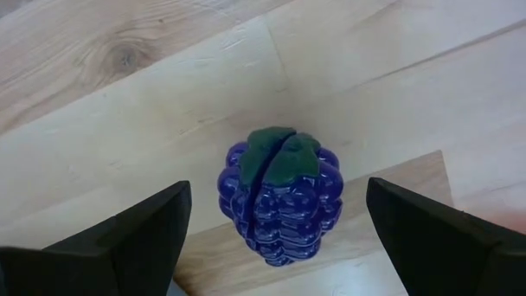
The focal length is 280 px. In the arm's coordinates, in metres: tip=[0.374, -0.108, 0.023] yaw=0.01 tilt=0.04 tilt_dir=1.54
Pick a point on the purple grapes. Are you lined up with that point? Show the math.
Purple grapes: at (280, 195)
Where the gripper would land: (277, 192)
Offset right in the image: about 0.000 m
Offset up in the image: about 0.006 m
Image right, in the arm's axes = (cos(yaw), sin(yaw)) = (cos(0.01), sin(0.01)) = (1.000, 0.010)
Image up, in the arm's axes = (-sin(yaw), cos(yaw)) = (-0.010, 1.000)
Move = offset right * image right + offset up * image up = 0.000 * (1.000, 0.010) + 0.006 * (-0.010, 1.000) = (0.000, 0.006) m
New position = tip + move = (0.374, -0.108) + (0.000, 0.006) = (0.374, -0.102) m
Length of the move = sqrt(0.000^2 + 0.006^2) = 0.006 m
Lined up (within 0.02 m)? 0.006 < 0.02, so yes
